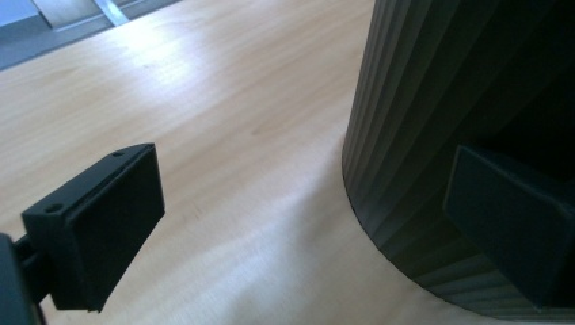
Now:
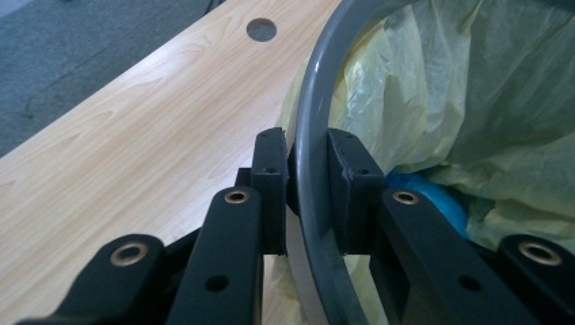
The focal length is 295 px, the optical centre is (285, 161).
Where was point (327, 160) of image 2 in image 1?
moved
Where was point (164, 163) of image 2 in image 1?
[186, 110]
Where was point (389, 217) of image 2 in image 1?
on the gripper
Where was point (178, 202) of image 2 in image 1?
[197, 164]
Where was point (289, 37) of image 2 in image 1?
out of view
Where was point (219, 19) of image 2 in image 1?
out of view
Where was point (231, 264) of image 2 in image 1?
on the gripper
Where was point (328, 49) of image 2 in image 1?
moved
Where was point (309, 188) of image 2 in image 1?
moved
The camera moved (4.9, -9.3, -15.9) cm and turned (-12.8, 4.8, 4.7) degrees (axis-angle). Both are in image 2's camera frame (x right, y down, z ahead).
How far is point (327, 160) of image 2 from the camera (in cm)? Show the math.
Same point in image 1: it moved, so can't triangulate
Depth by eye ≈ 10.1 cm
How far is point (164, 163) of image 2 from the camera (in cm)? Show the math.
Same point in image 1: (186, 110)
Lens distortion: small
Without the rotation = (186, 110) rotated by (12.8, -4.8, -4.7) degrees = (143, 46)
Parallax in y = 46 - 163 = -117 px
Pixels from centre = 46 - 161 = -115 px
Depth = (focal length * move down - pixels from centre * move ahead) / parallax = (295 * (-9.3) - (-115) * (-15.9)) / (-117) = (-2743.5 - 1828.5) / (-117) = -4572 / (-117) = 39.1 cm
